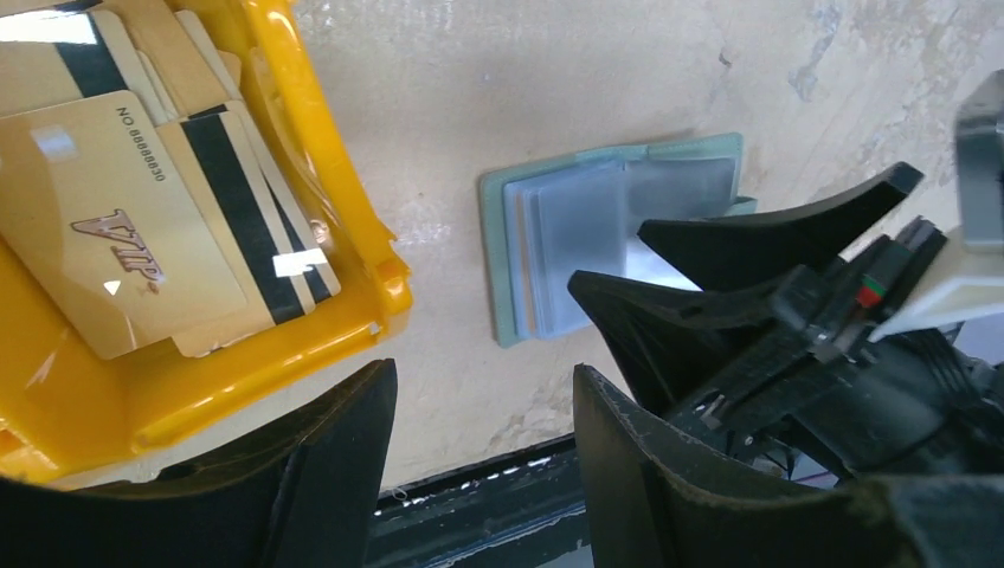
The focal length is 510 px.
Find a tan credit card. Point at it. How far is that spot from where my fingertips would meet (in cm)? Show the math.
Where the fingertips would meet: at (482, 372), depth ≈ 14.8 cm
Tan credit card: at (105, 233), depth ≈ 17.4 cm
Ahead = object depth − fingertip depth = 17.4 − 14.8 = 2.6 cm
Right of the fingertips ≈ -13.2 cm
Down from the fingertips ≈ -4.3 cm
Distance = √(ahead² + right² + down²) = √(2.6² + (-13.2)² + (-4.3)²) = 14.1 cm
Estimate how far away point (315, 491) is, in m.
0.084
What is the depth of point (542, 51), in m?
0.245
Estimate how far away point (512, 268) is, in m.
0.282
